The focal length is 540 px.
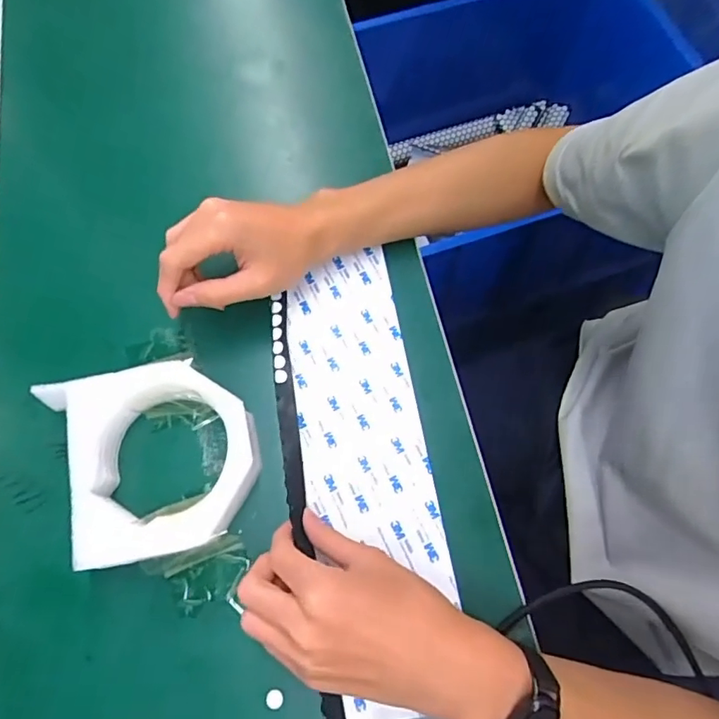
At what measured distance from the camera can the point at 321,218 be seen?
1.330 feet

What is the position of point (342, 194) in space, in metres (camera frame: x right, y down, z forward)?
(-0.013, -0.130, 0.421)

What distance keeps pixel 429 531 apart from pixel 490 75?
0.828 meters

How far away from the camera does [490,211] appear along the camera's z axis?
45.5cm

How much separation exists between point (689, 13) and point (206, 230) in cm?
86.3

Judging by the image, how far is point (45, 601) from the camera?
0.354 meters

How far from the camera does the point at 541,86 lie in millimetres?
939

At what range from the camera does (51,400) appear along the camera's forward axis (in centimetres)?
37.9

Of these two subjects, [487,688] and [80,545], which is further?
[80,545]

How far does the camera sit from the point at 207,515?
0.345m

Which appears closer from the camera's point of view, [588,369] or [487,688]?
[487,688]

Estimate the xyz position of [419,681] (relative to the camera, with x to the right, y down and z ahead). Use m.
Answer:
(0.031, 0.168, 0.279)

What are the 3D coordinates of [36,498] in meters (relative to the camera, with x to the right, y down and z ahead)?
(-0.234, 0.100, 0.388)

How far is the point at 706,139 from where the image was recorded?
284 mm

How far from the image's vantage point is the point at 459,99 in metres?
0.957

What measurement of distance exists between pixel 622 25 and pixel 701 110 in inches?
27.94

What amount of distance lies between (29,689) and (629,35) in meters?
1.084

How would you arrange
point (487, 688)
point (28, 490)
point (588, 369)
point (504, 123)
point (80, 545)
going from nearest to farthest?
point (487, 688), point (80, 545), point (28, 490), point (588, 369), point (504, 123)

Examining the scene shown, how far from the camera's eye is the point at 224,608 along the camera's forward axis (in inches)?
13.88

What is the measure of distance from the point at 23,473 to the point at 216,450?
5.67 inches

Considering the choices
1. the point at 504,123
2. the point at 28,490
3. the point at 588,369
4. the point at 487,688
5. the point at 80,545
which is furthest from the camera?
the point at 504,123

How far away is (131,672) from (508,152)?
463 mm
